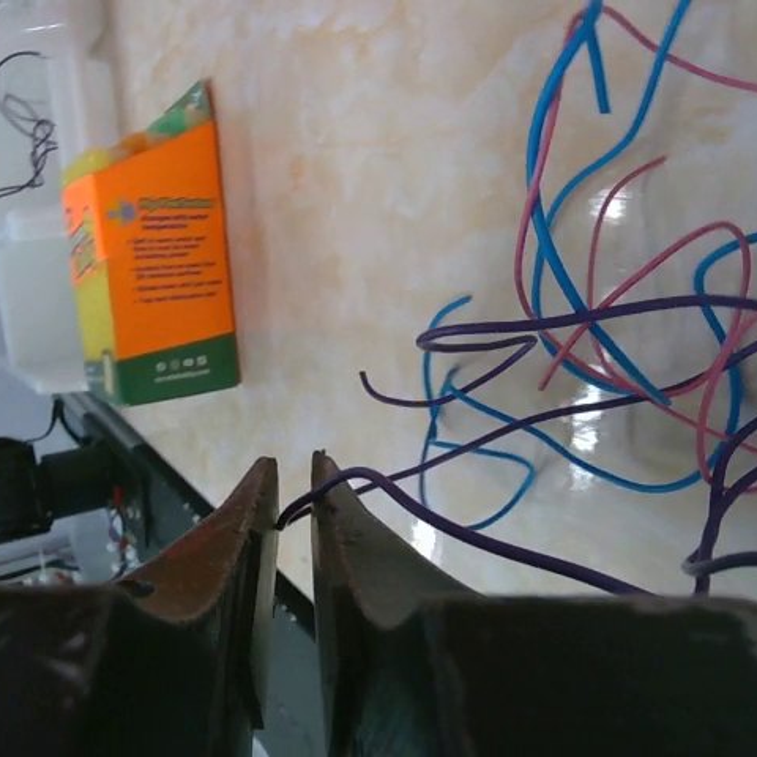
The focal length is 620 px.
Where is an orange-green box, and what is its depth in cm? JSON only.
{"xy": [144, 216], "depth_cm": 29.9}
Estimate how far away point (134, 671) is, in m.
0.032
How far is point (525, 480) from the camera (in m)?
0.186
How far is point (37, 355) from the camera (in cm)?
56.4
